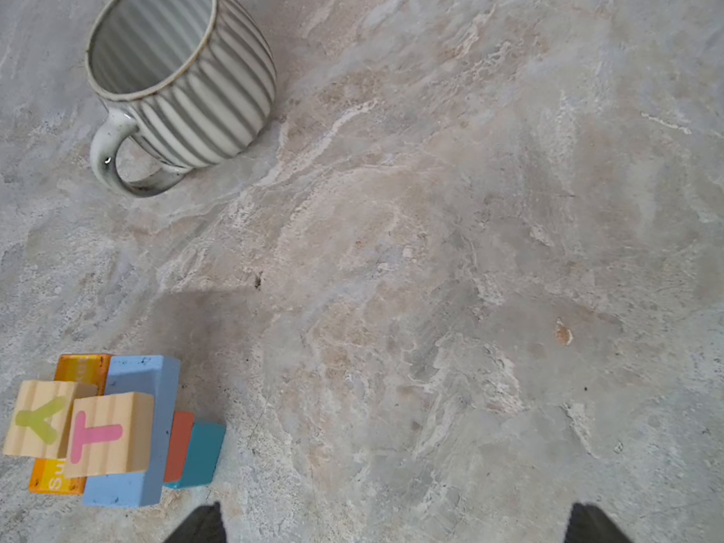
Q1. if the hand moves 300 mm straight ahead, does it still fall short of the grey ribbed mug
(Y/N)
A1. N

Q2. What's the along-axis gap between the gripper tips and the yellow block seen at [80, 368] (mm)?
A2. 119

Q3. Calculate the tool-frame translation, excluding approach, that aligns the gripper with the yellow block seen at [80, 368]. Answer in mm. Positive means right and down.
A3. (-146, 53)

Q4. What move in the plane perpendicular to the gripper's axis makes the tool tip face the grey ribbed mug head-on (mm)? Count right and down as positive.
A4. (-106, -62)

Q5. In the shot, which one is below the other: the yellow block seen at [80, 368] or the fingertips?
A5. the fingertips

